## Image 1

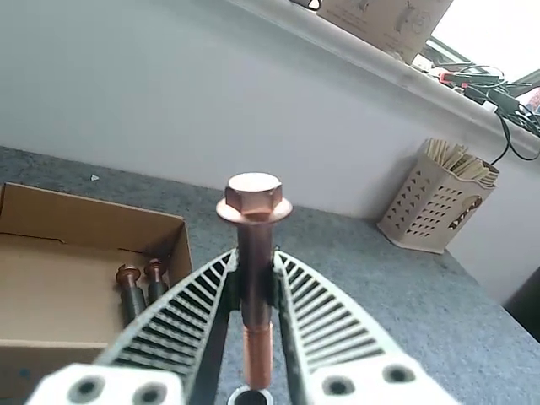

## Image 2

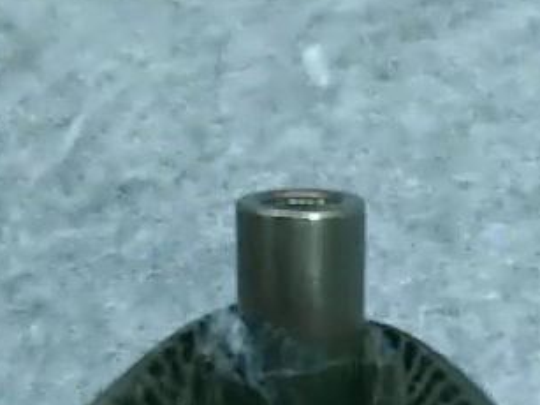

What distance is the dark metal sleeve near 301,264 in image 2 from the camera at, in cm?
About 9.7cm.

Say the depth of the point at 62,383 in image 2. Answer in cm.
About 17.2cm.

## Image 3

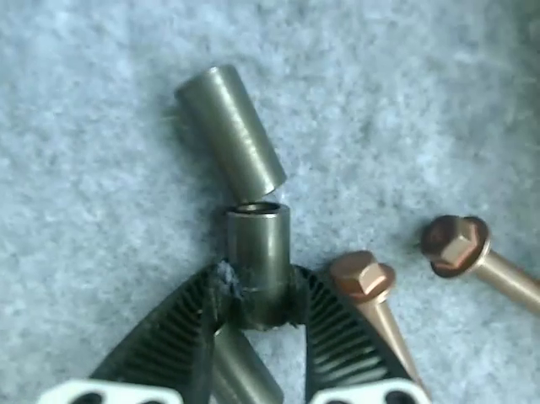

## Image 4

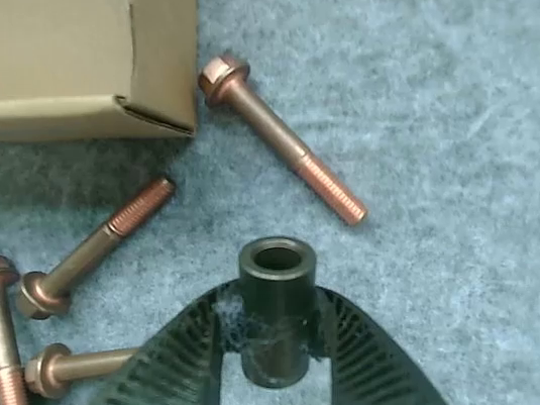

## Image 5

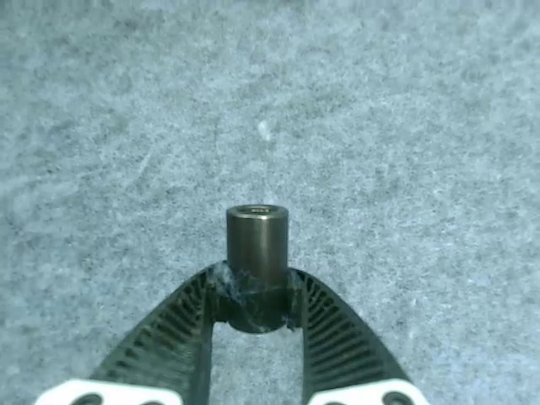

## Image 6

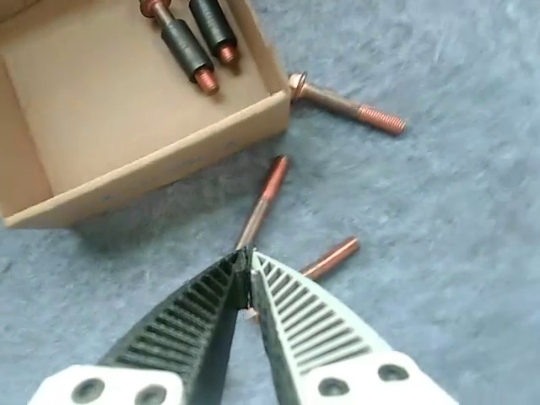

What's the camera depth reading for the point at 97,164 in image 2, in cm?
About 17.6cm.

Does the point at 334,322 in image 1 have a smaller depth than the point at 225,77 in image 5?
Yes.

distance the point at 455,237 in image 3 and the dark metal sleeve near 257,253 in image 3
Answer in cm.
About 5.4cm.

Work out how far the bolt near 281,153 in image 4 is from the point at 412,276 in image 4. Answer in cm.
About 6.3cm.

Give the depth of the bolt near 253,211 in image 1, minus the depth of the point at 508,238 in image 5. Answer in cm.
-4.6cm.

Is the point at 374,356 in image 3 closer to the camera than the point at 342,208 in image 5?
Yes.

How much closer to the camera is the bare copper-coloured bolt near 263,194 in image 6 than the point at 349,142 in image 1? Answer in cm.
40.1cm.

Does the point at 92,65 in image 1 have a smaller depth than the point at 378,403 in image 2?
No.

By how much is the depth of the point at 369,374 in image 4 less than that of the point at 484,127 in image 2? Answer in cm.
7.6cm.

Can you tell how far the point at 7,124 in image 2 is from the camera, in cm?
About 17.9cm.

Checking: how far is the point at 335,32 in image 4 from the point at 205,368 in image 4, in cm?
About 12.2cm.

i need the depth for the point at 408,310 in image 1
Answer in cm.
About 55.2cm.

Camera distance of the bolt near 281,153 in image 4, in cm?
About 16.0cm.

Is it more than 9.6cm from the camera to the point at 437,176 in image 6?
Yes.

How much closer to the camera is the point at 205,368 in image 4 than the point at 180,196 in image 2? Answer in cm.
8.2cm.

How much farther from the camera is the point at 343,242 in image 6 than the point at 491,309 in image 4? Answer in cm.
7.2cm.

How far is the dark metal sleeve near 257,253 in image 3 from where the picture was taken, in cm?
About 10.0cm.

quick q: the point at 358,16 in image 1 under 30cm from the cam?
No.

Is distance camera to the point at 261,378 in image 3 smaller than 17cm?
Yes.

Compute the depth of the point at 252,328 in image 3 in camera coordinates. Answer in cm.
About 10.6cm.

